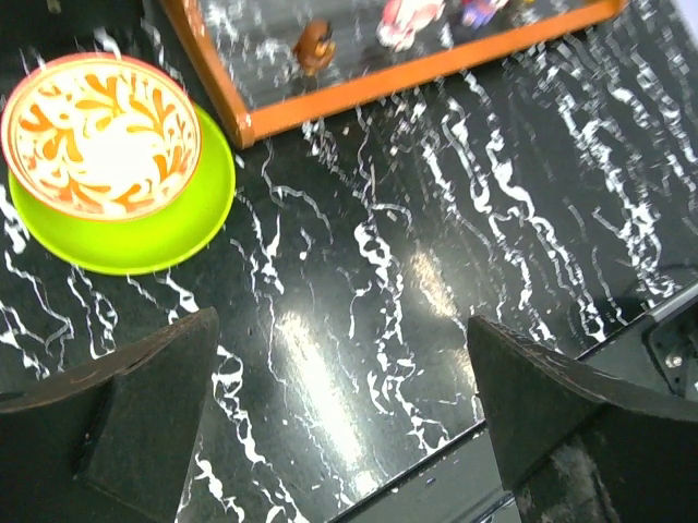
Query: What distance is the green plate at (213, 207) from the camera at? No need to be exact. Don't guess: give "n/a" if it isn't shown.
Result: Its depth is about 330 millimetres.
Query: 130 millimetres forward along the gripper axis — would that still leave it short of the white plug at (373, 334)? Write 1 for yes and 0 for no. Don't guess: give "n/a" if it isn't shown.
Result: n/a
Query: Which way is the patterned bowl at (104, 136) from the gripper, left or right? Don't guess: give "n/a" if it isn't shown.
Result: Left, I think.
